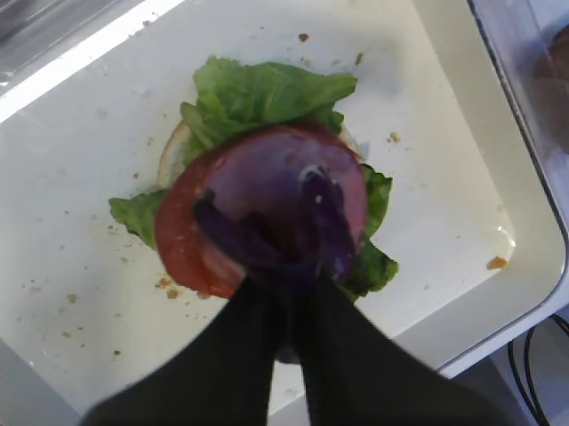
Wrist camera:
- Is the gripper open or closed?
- Mostly closed
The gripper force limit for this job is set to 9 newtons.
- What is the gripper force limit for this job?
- The gripper force limit is 9 newtons.
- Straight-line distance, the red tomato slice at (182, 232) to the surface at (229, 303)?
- 72 mm
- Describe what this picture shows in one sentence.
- A dark gripper is above a sandwich being put together with green lettuce and red tomato on a white tray scattered with crumbs.
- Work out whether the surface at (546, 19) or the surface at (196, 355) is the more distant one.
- the surface at (546, 19)
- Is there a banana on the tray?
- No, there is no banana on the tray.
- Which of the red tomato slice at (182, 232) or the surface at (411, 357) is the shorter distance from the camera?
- the surface at (411, 357)
